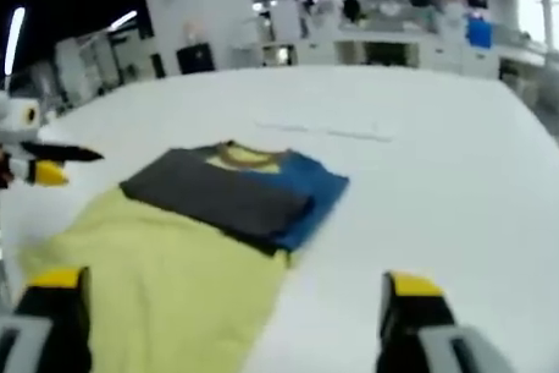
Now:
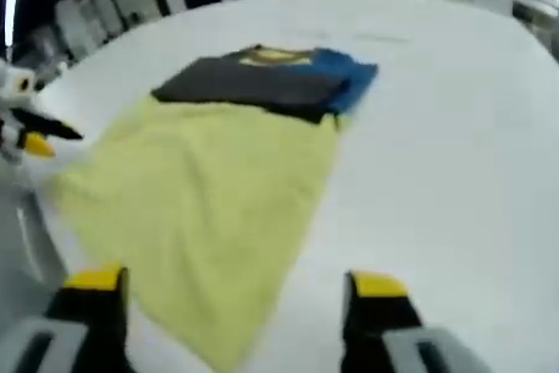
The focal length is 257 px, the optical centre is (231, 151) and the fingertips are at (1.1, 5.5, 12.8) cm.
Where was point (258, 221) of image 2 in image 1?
[193, 362]
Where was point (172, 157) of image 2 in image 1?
[125, 270]
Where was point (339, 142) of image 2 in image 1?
[288, 283]
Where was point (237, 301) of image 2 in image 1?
out of view
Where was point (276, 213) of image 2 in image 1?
[211, 356]
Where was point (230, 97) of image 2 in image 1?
[189, 211]
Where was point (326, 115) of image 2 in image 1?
[279, 250]
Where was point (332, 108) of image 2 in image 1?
[283, 245]
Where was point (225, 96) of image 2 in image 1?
[185, 209]
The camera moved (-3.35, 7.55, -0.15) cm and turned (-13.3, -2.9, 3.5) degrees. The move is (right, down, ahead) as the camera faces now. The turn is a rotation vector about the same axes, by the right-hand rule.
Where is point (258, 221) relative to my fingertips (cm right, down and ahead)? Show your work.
Match in image 1: (193, 362)
Lens distortion: too large to triangulate
Depth ≈ 19.0 cm
Right of the camera ≈ 2.1 cm
Down from the camera ≈ 5.4 cm
Offset = (right, down, depth) - fingertips = (2.1, 5.4, 19.0) - (1.1, 5.5, 12.8) = (1.0, -0.1, 6.2) cm
If I closed now, would that point be between the fingertips? no
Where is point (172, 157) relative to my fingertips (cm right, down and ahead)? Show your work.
Match in image 1: (125, 270)
Lens distortion: too large to triangulate
Depth ≈ 28.8 cm
Right of the camera = (x - centre x) · depth / focal length = (172 - 231) · 28.8 / 257 = -6.6 cm
Down from the camera = (y - centre y) · depth / focal length = (157 - 151) · 28.8 / 257 = 0.7 cm
Offset = (right, down, depth) - fingertips = (-6.6, 0.7, 28.8) - (1.1, 5.5, 12.8) = (-7.7, -4.8, 16.0) cm
If I closed now, would that point be between the fingertips? no
